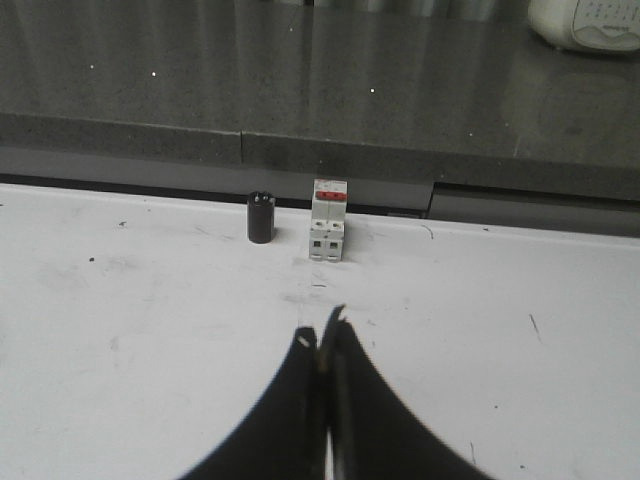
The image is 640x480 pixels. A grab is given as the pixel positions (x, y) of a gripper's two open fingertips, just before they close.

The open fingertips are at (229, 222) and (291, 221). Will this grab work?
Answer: Yes

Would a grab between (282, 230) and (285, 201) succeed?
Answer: No

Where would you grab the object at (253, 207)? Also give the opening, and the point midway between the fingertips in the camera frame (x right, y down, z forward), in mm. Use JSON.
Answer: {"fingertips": [[238, 220], [283, 221]], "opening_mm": 50, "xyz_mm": [-62, -8, 542]}

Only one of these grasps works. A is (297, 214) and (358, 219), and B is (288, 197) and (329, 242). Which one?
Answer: A

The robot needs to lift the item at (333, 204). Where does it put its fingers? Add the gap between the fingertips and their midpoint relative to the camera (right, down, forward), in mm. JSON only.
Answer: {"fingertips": [[301, 211], [354, 216]], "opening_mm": 56, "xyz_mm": [12, -16, 525]}

